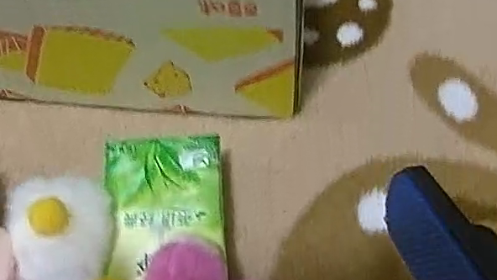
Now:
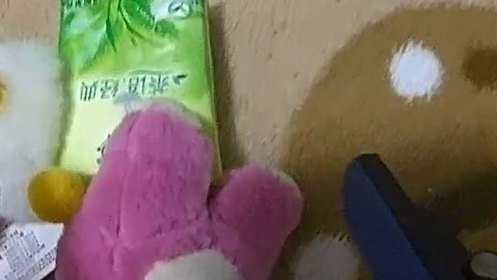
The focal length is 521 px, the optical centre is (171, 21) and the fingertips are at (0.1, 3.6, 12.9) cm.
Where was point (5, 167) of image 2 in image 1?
[66, 275]
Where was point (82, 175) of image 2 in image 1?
out of view
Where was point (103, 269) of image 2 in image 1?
out of view
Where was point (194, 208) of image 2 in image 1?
out of view
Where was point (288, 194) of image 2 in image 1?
out of view
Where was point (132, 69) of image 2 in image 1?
[164, 205]
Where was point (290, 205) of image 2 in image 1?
out of view
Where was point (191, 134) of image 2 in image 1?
[213, 259]
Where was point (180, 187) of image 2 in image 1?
out of view
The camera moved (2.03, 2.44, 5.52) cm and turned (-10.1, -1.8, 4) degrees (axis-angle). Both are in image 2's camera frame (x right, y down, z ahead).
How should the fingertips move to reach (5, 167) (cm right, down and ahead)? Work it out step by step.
In image 1: (66, 275)
Lens distortion: large, but it mostly cancels out here
With the camera's turn undone = (66, 275) rotated by (10.1, 1.8, -4) degrees = (103, 174)
Shift in x = 103 - 5 = 98 px
Pixels from centre = 103 - 171 = -68 px
Depth = (focal length · move right - pixels from centre · move ahead) / shift = (521 · 2.03 - (-68) · 5.52) / 98 = (1057.63 - (-375.36)) / 98 = 1432.99 / 98 = 14.6 cm
Right of the camera ≈ -5.0 cm
Down from the camera ≈ 4.4 cm
From the fingertips = (right, down, depth) - fingertips = (-5.0, 4.4, 14.6) - (0.1, 3.6, 12.9) = (-5.1, 0.8, 1.7) cm
Would the fingertips close on that exact spot? no
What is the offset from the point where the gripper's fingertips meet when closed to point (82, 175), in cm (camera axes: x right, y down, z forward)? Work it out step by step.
In image 1: out of view, so can't triangulate
Estimated depth ≈ 14.3 cm
Right of the camera ≈ -2.5 cm
Down from the camera ≈ 4.4 cm
From the fingertips = (right, down, depth) - fingertips = (-2.5, 4.4, 14.3) - (0.1, 3.6, 12.9) = (-2.6, 0.8, 1.4) cm
Would the fingertips close on that exact spot? maybe
